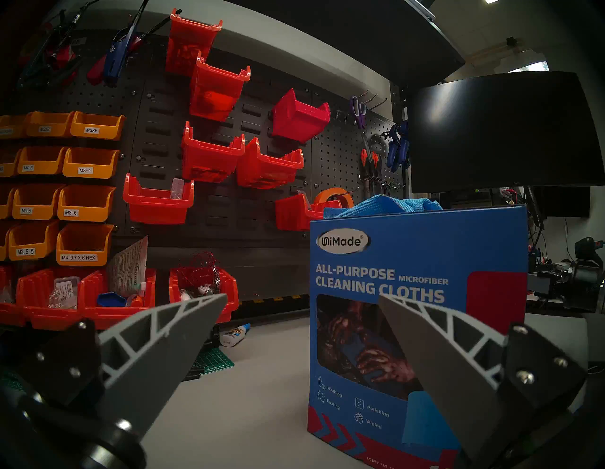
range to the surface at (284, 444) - 21.0 centimetres
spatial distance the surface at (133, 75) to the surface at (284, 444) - 72.1 centimetres
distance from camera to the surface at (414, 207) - 24.5 centimetres
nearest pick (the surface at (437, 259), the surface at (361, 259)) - The surface at (437, 259)
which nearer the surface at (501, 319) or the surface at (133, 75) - The surface at (501, 319)
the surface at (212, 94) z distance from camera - 41.5 centimetres
